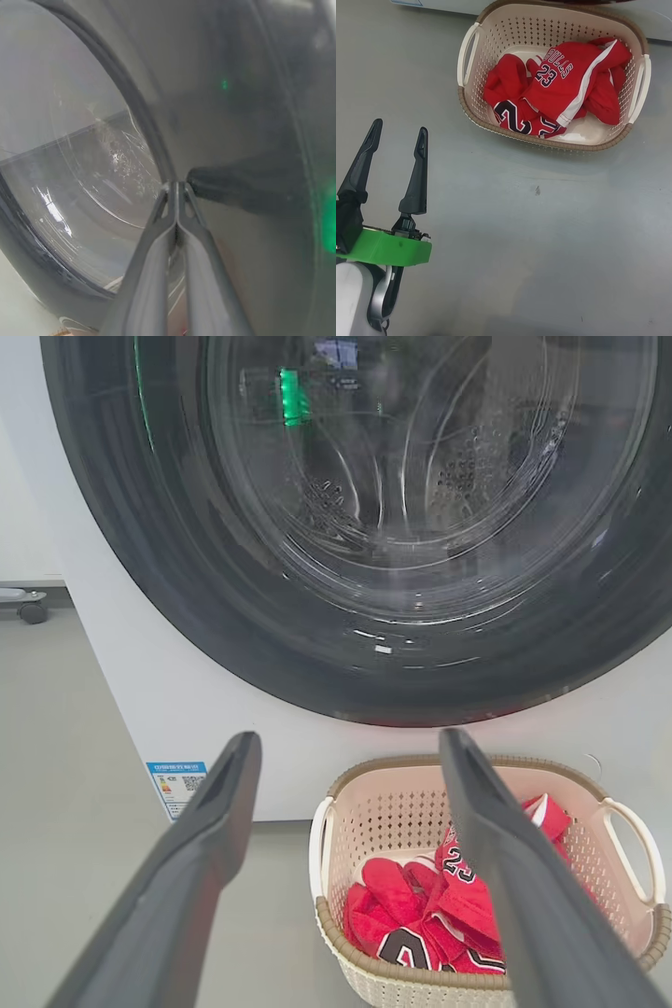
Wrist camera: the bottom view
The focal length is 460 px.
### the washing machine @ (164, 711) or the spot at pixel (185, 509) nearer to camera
The spot at pixel (185, 509).

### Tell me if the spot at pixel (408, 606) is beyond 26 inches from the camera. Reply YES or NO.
NO.

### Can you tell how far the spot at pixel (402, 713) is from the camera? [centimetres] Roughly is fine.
41 centimetres.

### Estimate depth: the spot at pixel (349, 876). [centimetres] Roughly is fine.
47 centimetres.

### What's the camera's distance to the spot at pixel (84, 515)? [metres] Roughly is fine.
0.35 metres.

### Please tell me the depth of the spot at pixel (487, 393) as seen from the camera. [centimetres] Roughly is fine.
32 centimetres.

